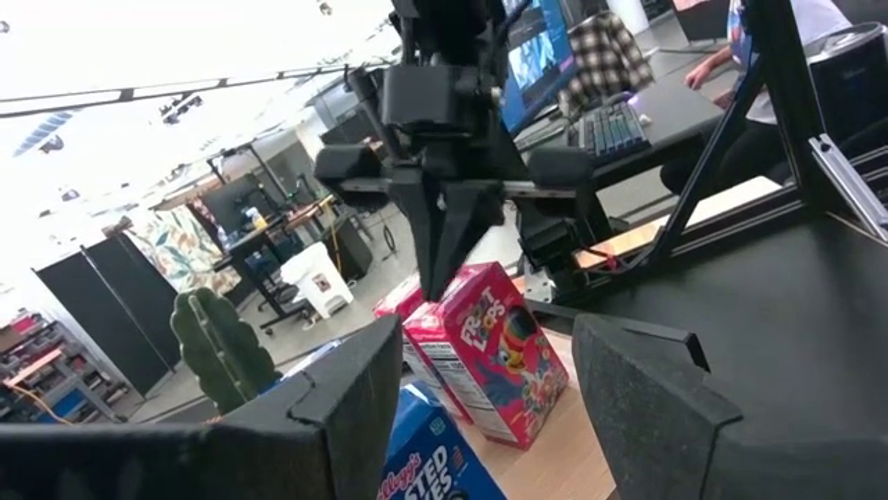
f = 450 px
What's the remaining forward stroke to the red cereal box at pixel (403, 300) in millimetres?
219 millimetres.
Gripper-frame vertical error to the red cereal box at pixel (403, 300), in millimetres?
97 millimetres down.
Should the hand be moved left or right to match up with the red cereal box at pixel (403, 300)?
Left.
